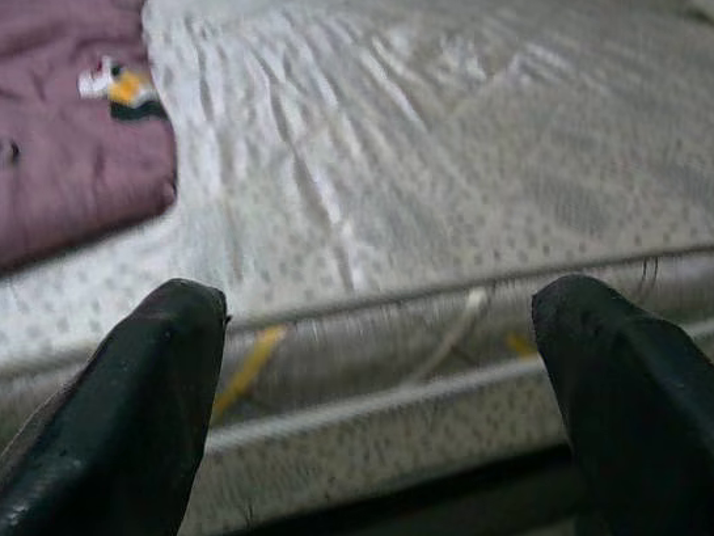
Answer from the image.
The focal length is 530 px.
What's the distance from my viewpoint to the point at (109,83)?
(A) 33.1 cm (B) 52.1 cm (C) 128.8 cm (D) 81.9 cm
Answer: B
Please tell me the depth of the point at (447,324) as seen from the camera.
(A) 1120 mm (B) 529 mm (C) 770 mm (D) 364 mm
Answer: D
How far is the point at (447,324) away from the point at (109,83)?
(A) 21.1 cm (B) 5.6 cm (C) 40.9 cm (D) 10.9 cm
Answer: C
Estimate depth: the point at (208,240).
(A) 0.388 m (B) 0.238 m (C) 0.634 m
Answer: A
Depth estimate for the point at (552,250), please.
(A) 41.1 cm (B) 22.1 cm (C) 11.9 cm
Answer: A
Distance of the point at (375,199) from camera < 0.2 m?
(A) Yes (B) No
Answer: B
